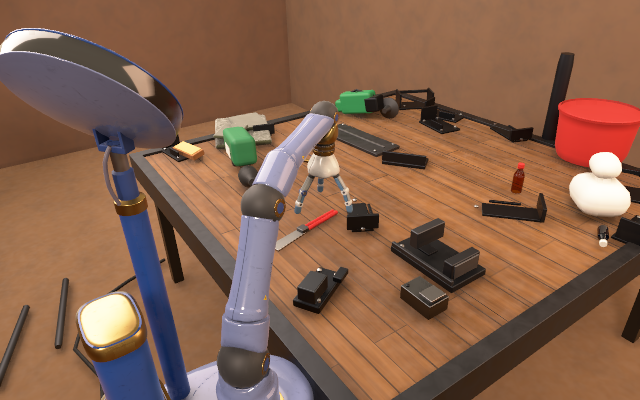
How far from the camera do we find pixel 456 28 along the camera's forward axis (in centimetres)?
341.4

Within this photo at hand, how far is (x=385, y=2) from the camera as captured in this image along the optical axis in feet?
12.909

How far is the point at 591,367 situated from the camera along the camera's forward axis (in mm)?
2153

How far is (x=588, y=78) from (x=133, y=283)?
2.960 metres

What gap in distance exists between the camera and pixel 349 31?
444.2cm

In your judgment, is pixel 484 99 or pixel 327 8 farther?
pixel 327 8

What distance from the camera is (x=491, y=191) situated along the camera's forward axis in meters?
1.995

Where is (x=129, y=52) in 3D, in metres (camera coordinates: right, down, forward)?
(-1.850, -1.432, 4.516)

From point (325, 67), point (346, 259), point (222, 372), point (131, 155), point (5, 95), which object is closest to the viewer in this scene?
point (222, 372)

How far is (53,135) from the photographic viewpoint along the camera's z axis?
14.523 feet

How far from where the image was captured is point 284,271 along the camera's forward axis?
1551mm

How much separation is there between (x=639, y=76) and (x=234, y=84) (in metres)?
3.901

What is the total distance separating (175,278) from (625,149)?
7.940 ft

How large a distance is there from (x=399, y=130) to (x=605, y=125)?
101.5 centimetres

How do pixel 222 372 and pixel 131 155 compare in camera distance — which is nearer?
pixel 222 372

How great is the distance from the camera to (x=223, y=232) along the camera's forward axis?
69.68 inches

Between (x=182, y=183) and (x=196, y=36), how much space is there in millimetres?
3192

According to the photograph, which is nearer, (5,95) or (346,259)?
(346,259)

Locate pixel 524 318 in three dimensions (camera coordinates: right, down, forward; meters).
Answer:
(0.576, 0.334, 1.311)

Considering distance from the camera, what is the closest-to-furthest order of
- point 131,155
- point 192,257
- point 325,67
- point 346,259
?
point 346,259 < point 131,155 < point 192,257 < point 325,67

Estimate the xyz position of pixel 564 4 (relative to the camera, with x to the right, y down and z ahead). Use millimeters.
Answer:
(1436, -1148, 2732)

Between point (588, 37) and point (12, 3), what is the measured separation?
14.195 ft

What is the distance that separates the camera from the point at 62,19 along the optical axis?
4105 millimetres
